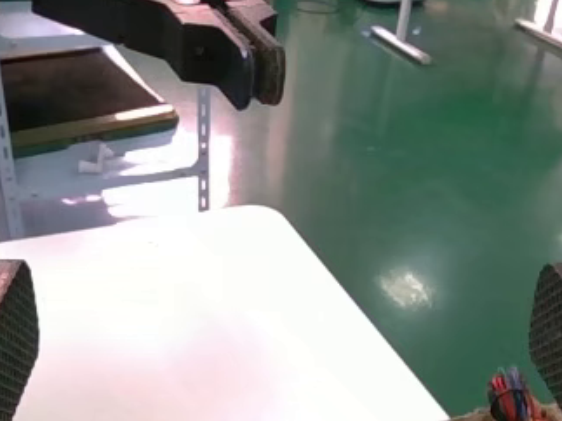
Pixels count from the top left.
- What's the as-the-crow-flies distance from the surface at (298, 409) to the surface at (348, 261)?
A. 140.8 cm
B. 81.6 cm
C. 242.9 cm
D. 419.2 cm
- A
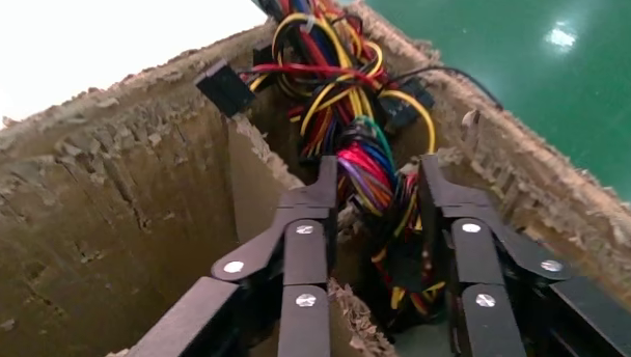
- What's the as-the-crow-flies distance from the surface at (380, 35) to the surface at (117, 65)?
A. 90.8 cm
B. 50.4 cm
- B
